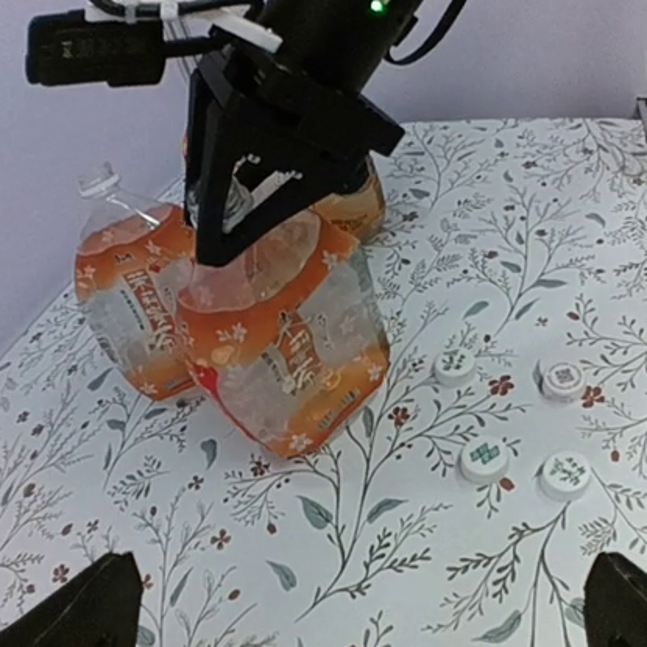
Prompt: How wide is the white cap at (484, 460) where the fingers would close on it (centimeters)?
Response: About 3.0 cm

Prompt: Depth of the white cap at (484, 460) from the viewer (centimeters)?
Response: About 30.4 cm

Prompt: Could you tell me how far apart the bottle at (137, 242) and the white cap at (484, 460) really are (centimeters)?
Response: About 26.5 cm

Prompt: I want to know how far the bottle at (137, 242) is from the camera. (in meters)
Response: About 0.338 m

